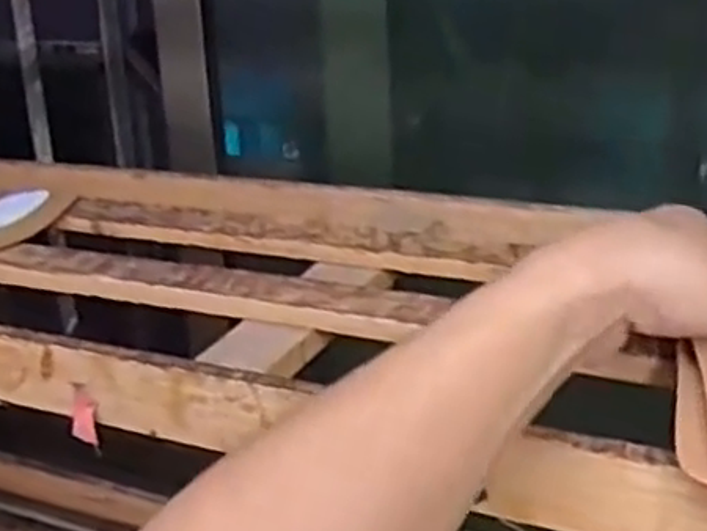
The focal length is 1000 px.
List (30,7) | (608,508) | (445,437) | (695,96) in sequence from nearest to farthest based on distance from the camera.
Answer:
1. (445,437)
2. (608,508)
3. (695,96)
4. (30,7)

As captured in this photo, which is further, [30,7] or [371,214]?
[30,7]

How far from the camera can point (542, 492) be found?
1.295 ft

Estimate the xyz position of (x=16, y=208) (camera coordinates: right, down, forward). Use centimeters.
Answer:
(-22.7, -3.9, 66.0)

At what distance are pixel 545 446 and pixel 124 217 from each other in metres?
0.36

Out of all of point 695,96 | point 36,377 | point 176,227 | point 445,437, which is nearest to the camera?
point 445,437

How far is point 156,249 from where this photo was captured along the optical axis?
63.1 centimetres

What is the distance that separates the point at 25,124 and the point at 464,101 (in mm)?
504

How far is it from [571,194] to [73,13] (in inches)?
22.16

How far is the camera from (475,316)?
1.119 ft

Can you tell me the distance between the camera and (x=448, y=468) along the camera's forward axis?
1.049ft

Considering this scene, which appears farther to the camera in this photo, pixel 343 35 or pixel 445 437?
pixel 343 35

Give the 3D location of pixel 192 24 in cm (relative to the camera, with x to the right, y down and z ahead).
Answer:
(-12.6, -18.9, 76.9)

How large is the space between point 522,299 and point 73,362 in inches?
9.33

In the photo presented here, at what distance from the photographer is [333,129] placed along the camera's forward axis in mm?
798

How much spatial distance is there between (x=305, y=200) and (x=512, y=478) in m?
0.31

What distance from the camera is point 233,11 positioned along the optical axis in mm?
782

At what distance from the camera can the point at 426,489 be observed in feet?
1.02

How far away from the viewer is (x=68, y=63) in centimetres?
103.9

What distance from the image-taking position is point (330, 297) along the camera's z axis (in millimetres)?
513

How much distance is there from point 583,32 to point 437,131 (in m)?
0.13

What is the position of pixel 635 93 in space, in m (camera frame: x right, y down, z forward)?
(0.209, -0.128, 0.754)

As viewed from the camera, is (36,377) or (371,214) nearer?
(36,377)
